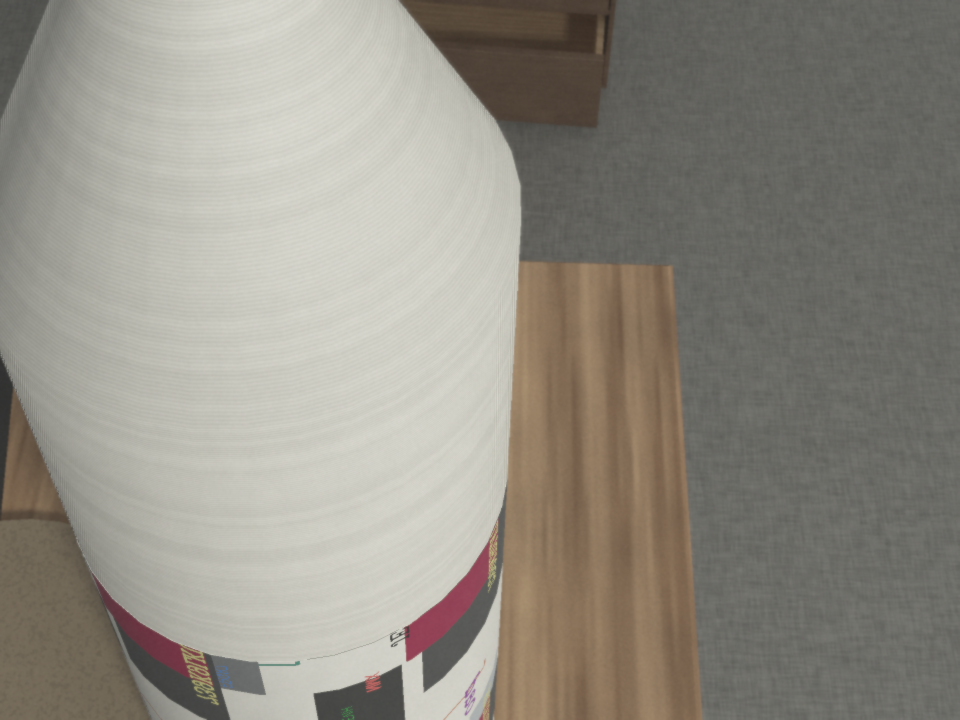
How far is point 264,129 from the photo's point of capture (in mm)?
195

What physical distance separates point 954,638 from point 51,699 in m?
1.23

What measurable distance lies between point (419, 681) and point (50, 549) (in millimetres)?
196

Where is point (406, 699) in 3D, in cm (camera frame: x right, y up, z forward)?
(-1.5, -7.0, 30.6)

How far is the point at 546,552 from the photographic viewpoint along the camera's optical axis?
0.47 m

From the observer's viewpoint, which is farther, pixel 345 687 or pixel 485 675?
pixel 485 675

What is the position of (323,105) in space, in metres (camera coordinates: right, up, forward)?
(-0.021, 0.034, 0.198)

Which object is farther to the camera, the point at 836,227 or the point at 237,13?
the point at 836,227

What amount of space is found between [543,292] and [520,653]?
0.14m

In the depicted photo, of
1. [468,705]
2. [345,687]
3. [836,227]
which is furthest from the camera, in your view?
[836,227]

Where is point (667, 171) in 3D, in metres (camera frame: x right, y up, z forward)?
(0.233, 0.234, 1.855)

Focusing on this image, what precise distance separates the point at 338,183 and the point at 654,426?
305 mm

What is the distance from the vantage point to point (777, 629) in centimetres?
148.8

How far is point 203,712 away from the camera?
11.91 inches

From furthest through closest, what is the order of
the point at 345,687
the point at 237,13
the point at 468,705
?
the point at 468,705 > the point at 345,687 > the point at 237,13

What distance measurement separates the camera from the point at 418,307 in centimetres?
21.6

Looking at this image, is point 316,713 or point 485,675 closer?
point 316,713

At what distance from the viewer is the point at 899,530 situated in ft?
5.11

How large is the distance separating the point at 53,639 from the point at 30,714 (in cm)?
2.4

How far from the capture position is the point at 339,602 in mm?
261

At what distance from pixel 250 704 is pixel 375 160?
0.433ft

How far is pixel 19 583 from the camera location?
45.1cm

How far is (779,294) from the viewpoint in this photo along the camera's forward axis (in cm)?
174.1
